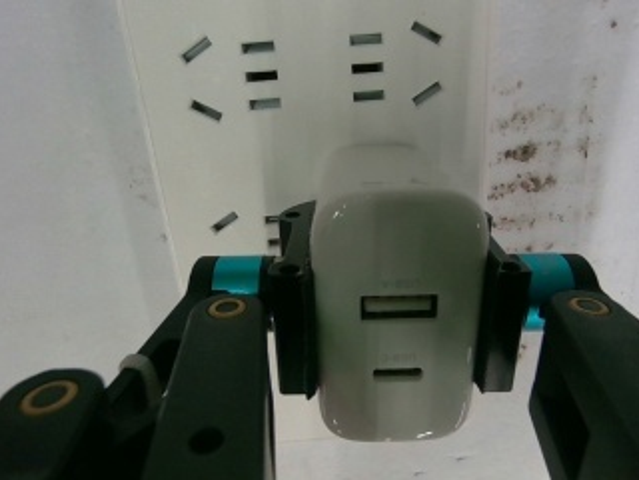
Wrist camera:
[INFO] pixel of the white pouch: No white pouch visible
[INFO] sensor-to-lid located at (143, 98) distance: Not in this picture
